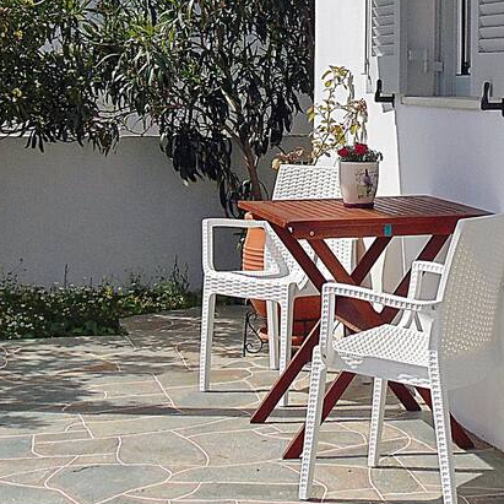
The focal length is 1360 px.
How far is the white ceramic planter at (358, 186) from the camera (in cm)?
521.5
